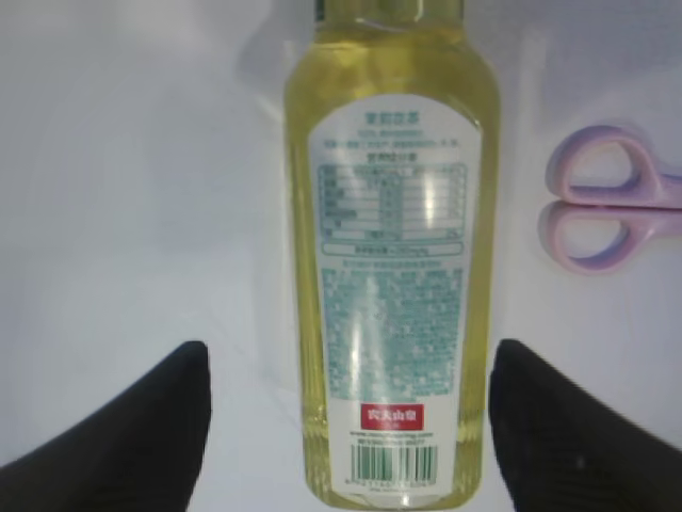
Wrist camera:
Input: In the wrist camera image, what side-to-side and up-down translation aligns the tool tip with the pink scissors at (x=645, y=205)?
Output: right by 4.2 in and up by 0.7 in
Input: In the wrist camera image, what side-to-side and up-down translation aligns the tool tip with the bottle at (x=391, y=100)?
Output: right by 0.4 in and up by 2.4 in
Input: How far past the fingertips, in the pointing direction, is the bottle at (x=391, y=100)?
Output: 1.2 in
